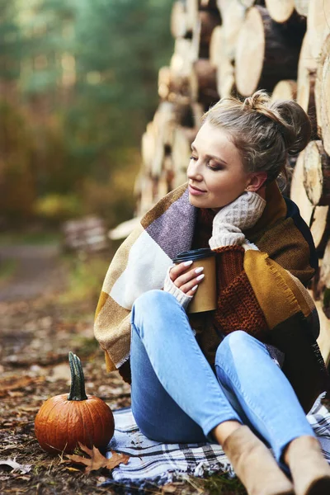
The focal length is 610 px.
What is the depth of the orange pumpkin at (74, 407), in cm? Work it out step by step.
Opposite edges: (71, 352), (71, 452)
True size ≈ 34.2 cm
Size in the image = 452 - 352 = 100 px
Depth = focal length · true size / size in the image = 610 · 34.2 / 100 = 208.6 cm
